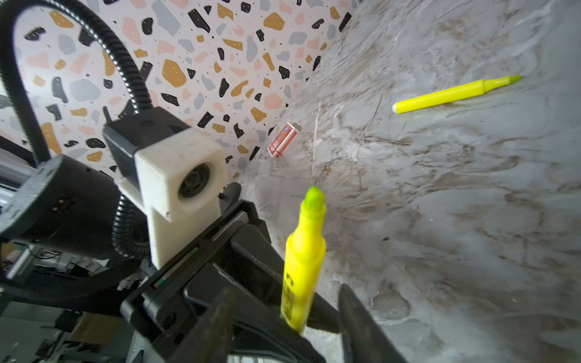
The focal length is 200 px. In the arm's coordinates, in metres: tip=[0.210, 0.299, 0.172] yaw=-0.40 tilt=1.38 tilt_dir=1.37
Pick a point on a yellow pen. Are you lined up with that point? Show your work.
Yellow pen: at (471, 89)
Where the gripper would land if lowered vertically: (290, 298)
Error right in the image ≈ 0.163 m
Error up in the image ≈ 0.193 m
Image right, in the arm's axes = (cos(yaw), sin(yaw)) = (cos(-0.40), sin(-0.40)) = (0.921, -0.389)
Image up, in the arm's axes = (-sin(yaw), cos(yaw)) = (0.389, 0.921)
Move = error right × image right + error up × image up = 0.163 × (0.921, -0.389) + 0.193 × (0.389, 0.921) = (0.225, 0.114) m
New position = tip + move = (0.210, 0.299) + (0.225, 0.114) = (0.435, 0.413) m
Length of the move = √(0.225² + 0.114²) = 0.252 m
Lined up (within 0.02 m)? 0.252 ≥ 0.02, so no
